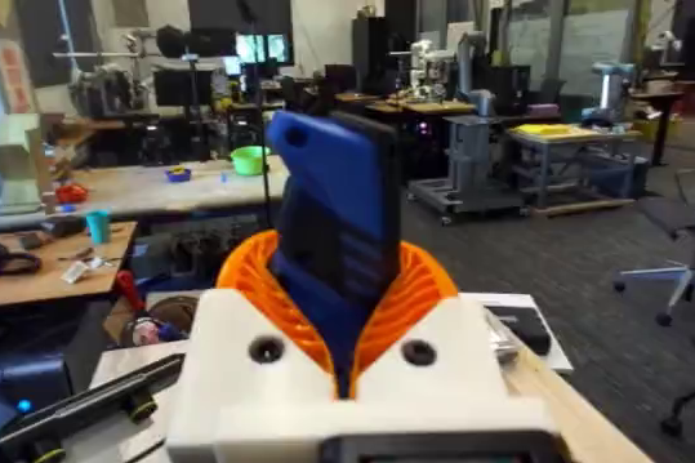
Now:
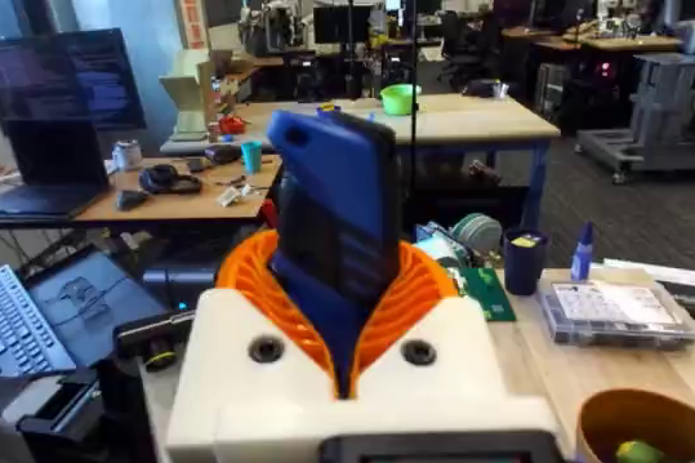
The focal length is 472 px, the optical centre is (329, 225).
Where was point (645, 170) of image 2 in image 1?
[465, 212]
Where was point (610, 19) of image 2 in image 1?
[422, 87]
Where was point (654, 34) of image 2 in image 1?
[455, 100]
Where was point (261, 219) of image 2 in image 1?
[116, 293]
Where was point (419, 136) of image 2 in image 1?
[273, 194]
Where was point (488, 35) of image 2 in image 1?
[324, 99]
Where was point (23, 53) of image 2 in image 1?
out of view
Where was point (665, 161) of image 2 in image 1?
[478, 203]
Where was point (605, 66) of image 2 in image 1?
[422, 126]
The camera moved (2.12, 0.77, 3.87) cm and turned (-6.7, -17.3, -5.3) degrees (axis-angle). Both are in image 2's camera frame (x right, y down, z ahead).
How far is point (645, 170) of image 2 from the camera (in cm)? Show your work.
Same point in image 1: (465, 212)
Lens distortion: small
Without the rotation = (465, 212) rotated by (6.7, 17.3, 5.3) degrees = (646, 172)
Shift in y = 172 − 170 = 2 px, too small to triangulate
Depth by eye ≈ 365.4 cm
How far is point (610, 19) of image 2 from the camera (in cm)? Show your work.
Same point in image 1: (422, 87)
Lens distortion: small
Without the rotation = (422, 87) rotated by (6.7, 17.3, 5.3) degrees = (611, 21)
Shift in y = 21 − 19 = 2 px, too small to triangulate
Depth by eye ≈ 445.1 cm
